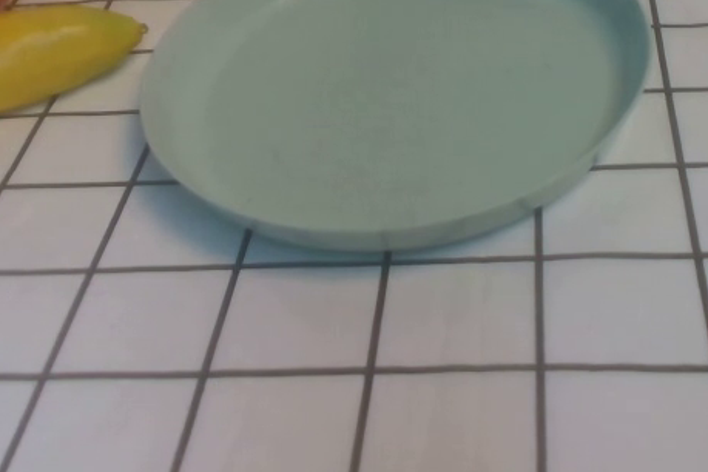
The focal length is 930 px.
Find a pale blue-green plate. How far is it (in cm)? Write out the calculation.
Pixel: (391, 85)
Edges: (145, 128), (649, 44)
Apparent span = √((649 - 145)² + (128 - 44)²) = 511 px
Real span ≈ 18.8 cm
Distance from the camera = focal length · real span / apparent span = 930 · 18.8 / 511 = 34.2 cm
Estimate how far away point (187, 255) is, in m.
0.314
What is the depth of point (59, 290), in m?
0.307
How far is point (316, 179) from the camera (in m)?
0.332
